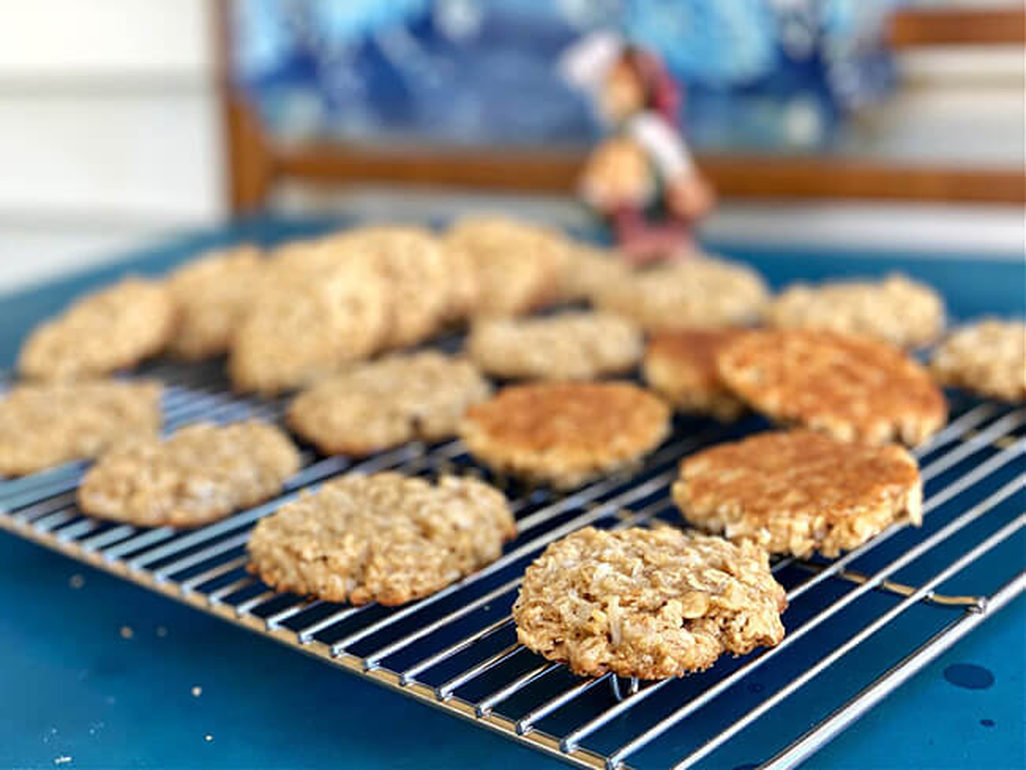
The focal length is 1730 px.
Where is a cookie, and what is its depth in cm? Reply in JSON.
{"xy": [646, 603], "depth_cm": 43.9}
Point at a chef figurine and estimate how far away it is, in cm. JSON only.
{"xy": [638, 150], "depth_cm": 72.1}
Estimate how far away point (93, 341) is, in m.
0.652
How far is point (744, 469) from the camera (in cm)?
51.1
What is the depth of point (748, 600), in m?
0.442
